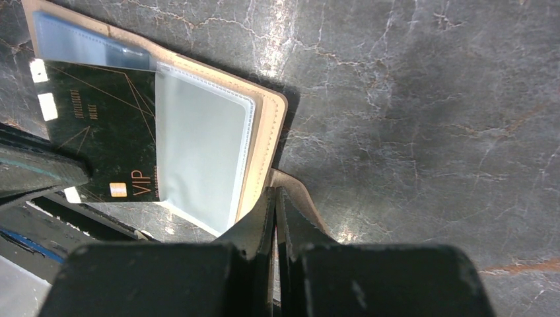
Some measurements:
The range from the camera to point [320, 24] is 112 millimetres.
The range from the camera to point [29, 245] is 290 millimetres.
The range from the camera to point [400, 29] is 103 millimetres.
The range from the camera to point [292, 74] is 124 millimetres.
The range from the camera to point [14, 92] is 199 millimetres.
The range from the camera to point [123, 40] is 145 millimetres.
